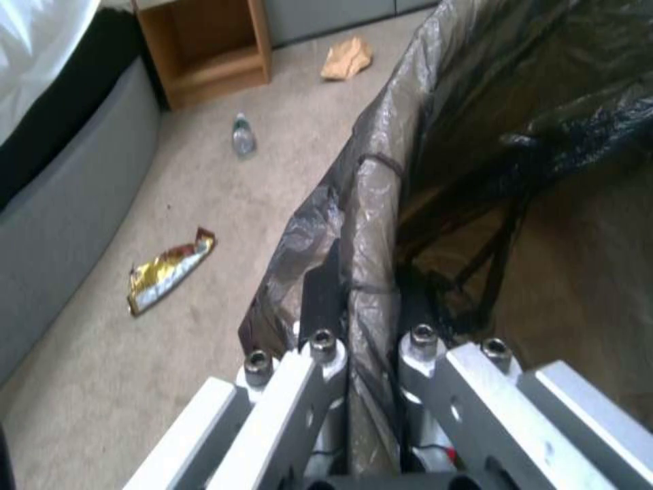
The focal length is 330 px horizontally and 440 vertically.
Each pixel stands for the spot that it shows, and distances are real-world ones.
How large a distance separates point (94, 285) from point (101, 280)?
1.5cm

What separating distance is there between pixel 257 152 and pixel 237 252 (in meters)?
0.325

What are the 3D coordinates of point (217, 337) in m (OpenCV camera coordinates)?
(-0.195, 0.119, 0.609)

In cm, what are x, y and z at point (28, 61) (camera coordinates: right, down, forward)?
(-57.7, -27.6, 64.7)

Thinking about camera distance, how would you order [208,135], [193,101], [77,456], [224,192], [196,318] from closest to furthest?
[77,456] → [196,318] → [224,192] → [208,135] → [193,101]

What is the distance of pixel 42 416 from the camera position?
0.573 meters

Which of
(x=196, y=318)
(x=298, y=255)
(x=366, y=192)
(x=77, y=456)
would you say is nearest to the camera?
(x=366, y=192)

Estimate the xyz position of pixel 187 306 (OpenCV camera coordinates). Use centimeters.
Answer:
(-27.4, 8.4, 66.6)

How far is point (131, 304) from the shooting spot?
0.658 metres

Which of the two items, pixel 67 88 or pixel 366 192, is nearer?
pixel 366 192

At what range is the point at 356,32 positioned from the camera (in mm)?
1435

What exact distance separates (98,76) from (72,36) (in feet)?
0.488

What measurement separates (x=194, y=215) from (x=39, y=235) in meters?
0.306

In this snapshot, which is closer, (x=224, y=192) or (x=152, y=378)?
(x=152, y=378)

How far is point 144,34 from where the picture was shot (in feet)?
3.629

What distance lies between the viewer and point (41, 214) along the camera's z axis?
2.219 ft

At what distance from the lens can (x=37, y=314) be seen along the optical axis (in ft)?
2.203

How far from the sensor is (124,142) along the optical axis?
916mm

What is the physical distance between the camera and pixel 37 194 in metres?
0.669

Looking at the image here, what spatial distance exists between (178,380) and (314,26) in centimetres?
129.2

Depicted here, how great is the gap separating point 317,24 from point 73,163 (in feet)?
3.524

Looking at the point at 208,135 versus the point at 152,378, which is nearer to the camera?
the point at 152,378

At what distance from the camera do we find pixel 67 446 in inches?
20.86
